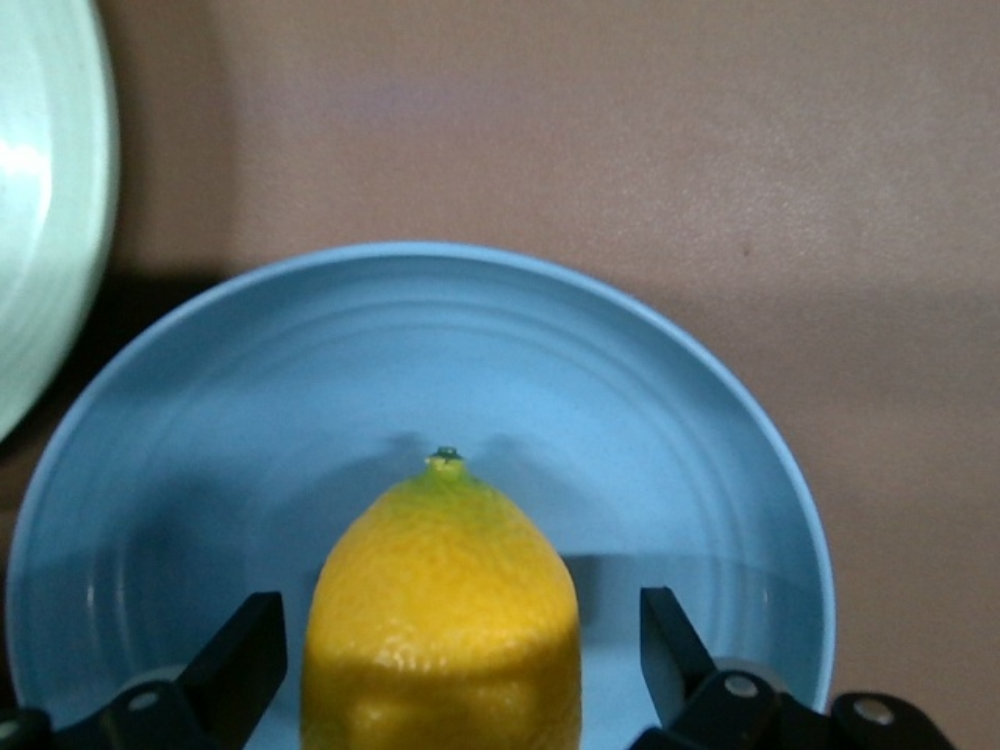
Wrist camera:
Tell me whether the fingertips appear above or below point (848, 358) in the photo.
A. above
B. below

B.

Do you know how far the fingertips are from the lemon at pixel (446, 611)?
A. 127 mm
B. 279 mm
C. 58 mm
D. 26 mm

C.

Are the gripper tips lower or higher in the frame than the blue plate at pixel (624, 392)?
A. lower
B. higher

A.

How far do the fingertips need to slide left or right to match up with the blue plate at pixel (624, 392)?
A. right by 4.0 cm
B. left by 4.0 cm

A.

